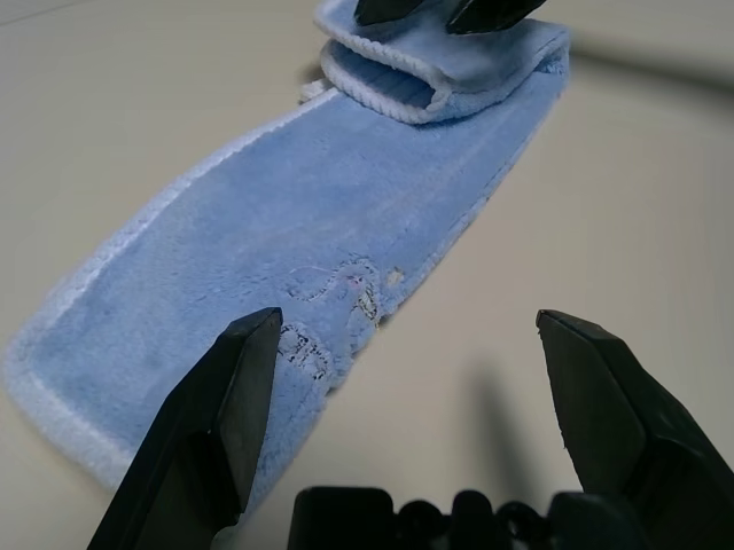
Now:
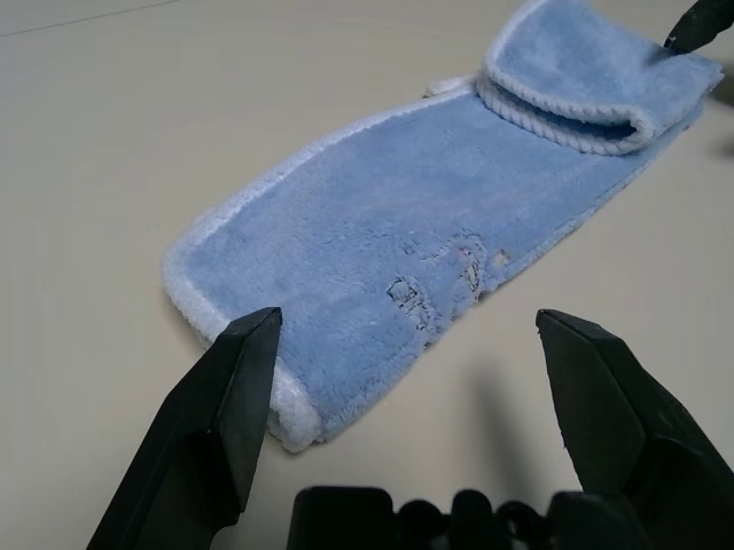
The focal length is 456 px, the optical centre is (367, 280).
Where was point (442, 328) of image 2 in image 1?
[343, 370]
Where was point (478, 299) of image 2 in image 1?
[379, 326]
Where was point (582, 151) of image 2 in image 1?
[463, 137]
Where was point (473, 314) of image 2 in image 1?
[373, 345]
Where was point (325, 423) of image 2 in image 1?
hidden
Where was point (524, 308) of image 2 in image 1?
[425, 327]
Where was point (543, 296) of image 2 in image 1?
[443, 309]
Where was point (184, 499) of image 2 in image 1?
on the gripper
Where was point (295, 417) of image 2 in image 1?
hidden
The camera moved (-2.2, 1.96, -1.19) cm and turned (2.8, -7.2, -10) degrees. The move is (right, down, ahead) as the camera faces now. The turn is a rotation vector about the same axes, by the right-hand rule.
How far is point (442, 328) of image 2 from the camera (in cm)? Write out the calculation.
Match in image 1: (343, 370)
Lens distortion: small
With the camera's turn undone = (343, 370) rotated by (-2.8, 7.2, 10) degrees = (383, 393)
Shift in y = 393 - 328 = 65 px
Pixels from centre = 393 - 280 = 113 px
Depth = (focal length × move down - pixels from centre × move ahead) / shift = (456 × 1.96 - 113 × (-1.19)) / 65 = (893.76 - (-134.47)) / 65 = 1028.23 / 65 = 15.8 cm
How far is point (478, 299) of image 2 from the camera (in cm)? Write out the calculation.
Match in image 1: (379, 326)
Lens distortion: small
With the camera's turn undone = (379, 326) rotated by (-2.8, 7.2, 10) degrees = (426, 356)
Shift in y = 356 - 299 = 57 px
Pixels from centre = 356 - 280 = 76 px
Depth = (focal length × move down - pixels from centre × move ahead) / shift = (456 × 1.96 - 76 × (-1.19)) / 57 = (893.76 - (-90.44)) / 57 = 984.2 / 57 = 17.3 cm
